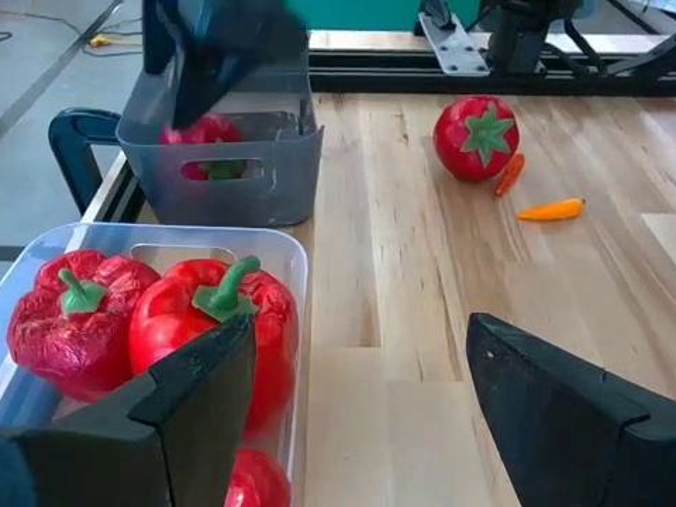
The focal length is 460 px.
Q1. Imagine the robot picked up the grey basket at (264, 199) and placed it at the red pepper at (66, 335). Would it have moved the object closer to the camera or farther from the camera?
A1. closer

Q2. Gripper fingertips to the round red tomato at (478, 133), straight line: more than 20 cm? Reply YES or NO.
A2. YES

Q3. In image coordinates, is the red pepper located right or left of the round red tomato at (478, 133)?
A3. left

